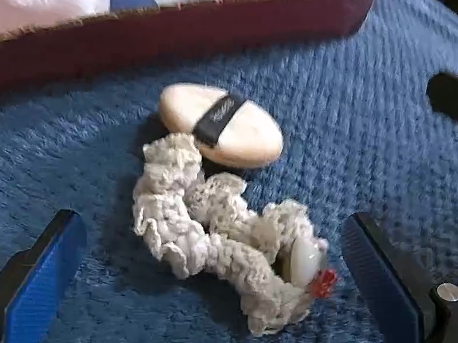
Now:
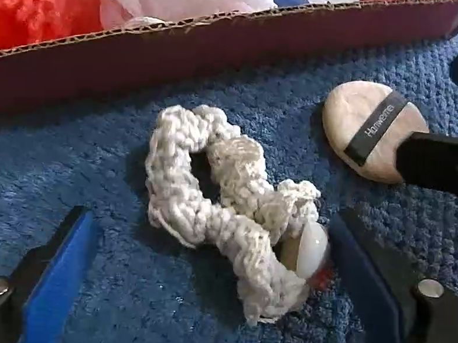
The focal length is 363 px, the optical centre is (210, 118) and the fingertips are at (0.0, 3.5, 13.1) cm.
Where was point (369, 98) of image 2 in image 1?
[206, 93]
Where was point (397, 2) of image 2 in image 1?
[236, 0]
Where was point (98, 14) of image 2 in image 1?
out of view
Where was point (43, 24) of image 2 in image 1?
out of view
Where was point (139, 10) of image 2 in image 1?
out of view
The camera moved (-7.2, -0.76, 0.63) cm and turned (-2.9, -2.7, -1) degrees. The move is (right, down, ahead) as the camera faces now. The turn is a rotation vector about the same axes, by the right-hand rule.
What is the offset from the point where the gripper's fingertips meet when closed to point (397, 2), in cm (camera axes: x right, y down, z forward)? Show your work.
Match in image 1: (236, 0)
Lens distortion: too large to triangulate
Depth by eye ≈ 15.8 cm
Right of the camera ≈ 9.4 cm
Down from the camera ≈ -5.8 cm
Offset = (right, down, depth) - fingertips = (9.4, -5.8, 15.8) - (0.0, 3.5, 13.1) = (9.4, -9.3, 2.7) cm
Between the fingers? no
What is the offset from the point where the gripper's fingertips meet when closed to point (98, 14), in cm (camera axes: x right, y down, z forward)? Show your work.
Match in image 1: out of view, so can't triangulate
Depth by eye ≈ 16.3 cm
Right of the camera ≈ -5.4 cm
Down from the camera ≈ -5.0 cm
Offset = (right, down, depth) - fingertips = (-5.4, -5.0, 16.3) - (0.0, 3.5, 13.1) = (-5.4, -8.5, 3.2) cm
Between the fingers? no
